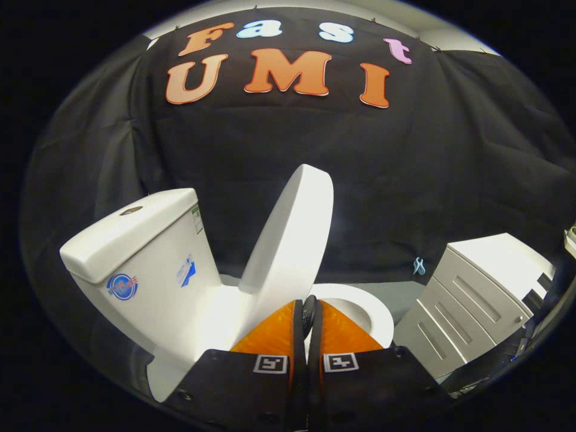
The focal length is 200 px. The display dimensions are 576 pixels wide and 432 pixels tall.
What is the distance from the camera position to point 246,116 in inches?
31.73

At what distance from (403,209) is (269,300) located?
1137 mm

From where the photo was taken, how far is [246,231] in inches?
42.02

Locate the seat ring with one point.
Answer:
(369, 312)

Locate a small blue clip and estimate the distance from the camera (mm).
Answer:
(420, 266), 1164 mm

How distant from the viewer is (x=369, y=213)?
1.031 metres

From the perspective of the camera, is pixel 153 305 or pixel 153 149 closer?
pixel 153 305

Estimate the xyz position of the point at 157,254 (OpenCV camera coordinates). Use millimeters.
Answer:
(-223, 70, 274)

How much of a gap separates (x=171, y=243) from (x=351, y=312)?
56.3 centimetres

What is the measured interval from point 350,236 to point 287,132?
0.732 m

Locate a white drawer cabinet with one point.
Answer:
(474, 294)

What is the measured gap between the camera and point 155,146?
0.841m

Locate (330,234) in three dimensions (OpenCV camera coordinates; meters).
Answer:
(0.236, 0.117, 1.077)

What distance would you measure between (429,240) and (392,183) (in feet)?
1.931

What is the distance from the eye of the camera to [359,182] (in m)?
0.962

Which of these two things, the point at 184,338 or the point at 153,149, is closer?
the point at 184,338

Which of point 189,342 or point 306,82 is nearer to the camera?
point 189,342

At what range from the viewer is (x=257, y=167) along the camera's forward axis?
91.8 cm

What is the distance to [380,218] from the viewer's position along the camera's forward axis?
1046 mm

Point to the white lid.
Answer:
[294,240]

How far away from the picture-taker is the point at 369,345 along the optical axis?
0.073 metres
